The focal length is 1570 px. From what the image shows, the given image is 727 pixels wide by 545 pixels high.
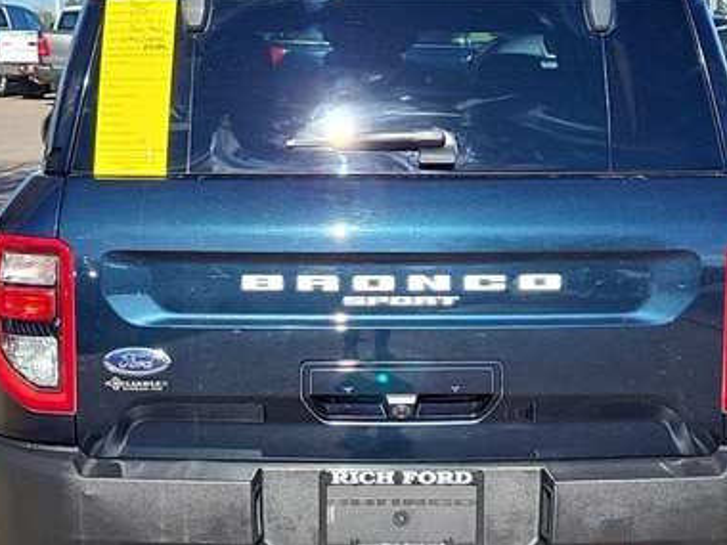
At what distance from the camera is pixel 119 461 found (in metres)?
3.23

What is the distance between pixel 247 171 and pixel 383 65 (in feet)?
1.33

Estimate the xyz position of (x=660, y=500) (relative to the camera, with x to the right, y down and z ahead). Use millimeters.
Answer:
(612, 468, 3210)

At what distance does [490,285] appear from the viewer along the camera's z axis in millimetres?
3227

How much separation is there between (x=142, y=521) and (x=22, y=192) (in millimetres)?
802

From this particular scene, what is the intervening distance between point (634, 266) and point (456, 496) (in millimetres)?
602

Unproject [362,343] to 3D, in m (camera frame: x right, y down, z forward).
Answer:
(0.00, 0.15, 3.22)

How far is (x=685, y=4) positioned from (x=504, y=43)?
413 mm

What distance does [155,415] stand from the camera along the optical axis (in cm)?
326

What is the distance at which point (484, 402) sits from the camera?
3.26 meters

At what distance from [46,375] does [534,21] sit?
133 centimetres

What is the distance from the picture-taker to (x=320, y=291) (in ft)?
10.5

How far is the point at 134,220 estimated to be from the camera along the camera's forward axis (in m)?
3.25

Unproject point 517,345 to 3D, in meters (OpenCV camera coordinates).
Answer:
(0.32, 0.15, 3.23)

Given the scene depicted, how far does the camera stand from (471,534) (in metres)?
3.22

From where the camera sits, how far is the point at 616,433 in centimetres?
326

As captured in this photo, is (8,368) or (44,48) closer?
(8,368)

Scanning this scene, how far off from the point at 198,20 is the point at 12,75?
1095 inches

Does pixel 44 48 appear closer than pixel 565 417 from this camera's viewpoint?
No

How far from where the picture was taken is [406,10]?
3520mm

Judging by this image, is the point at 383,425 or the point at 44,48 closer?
the point at 383,425
